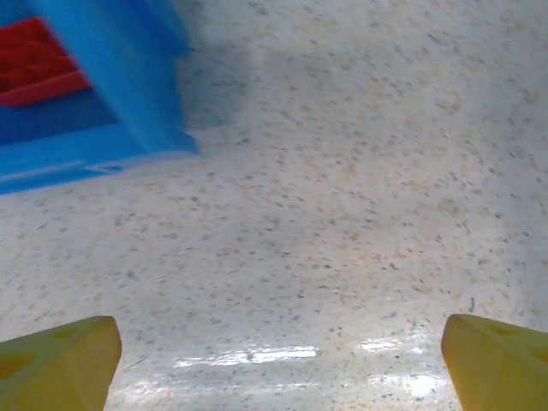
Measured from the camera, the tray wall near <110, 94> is 104 mm away.
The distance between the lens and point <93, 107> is 186 mm.
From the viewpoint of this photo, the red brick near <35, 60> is 166 mm away.
